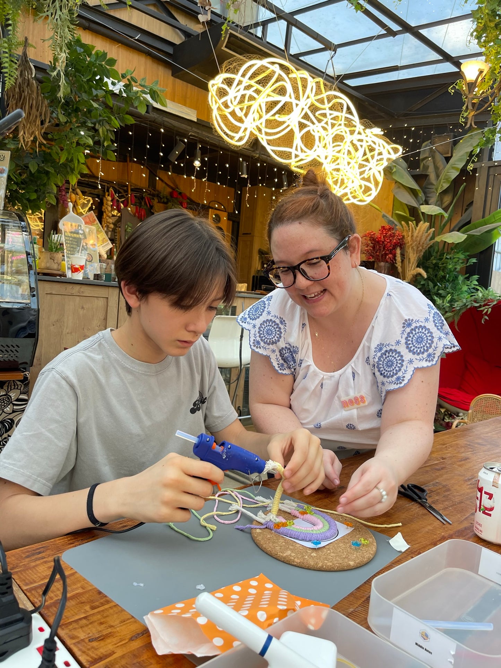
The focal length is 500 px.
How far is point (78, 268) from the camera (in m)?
3.203
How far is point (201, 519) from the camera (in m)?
0.808
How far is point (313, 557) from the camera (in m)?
0.784
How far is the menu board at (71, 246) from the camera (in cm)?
323.4
